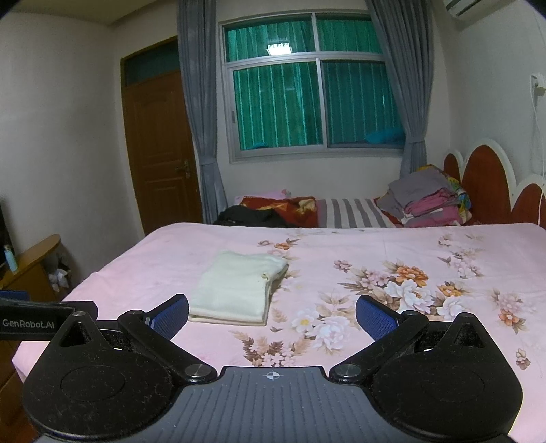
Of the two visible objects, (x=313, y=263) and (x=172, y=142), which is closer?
(x=313, y=263)

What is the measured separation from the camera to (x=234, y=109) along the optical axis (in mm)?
2150

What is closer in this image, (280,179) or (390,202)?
(390,202)

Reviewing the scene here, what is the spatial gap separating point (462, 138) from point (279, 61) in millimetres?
1756

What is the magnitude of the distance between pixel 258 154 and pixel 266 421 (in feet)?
7.734

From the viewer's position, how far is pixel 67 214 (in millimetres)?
1749

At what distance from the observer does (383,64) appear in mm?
1771

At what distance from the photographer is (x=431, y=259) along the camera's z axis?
64.1cm

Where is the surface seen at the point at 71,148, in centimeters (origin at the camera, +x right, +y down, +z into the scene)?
(-185.8, -81.6, 172.0)

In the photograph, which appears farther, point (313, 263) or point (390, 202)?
point (390, 202)

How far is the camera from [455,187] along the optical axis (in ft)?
4.776

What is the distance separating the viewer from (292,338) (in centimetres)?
44.3

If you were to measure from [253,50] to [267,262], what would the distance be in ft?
7.309

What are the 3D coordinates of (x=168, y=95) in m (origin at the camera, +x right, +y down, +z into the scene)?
(-1.026, -1.404, 2.119)

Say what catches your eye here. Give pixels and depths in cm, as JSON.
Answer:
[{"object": "bedsheet", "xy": [427, 256], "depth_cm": 65.7}]

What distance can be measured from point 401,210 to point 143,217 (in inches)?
103.19

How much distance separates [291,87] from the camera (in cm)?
201.7

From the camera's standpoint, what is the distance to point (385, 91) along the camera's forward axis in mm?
1873
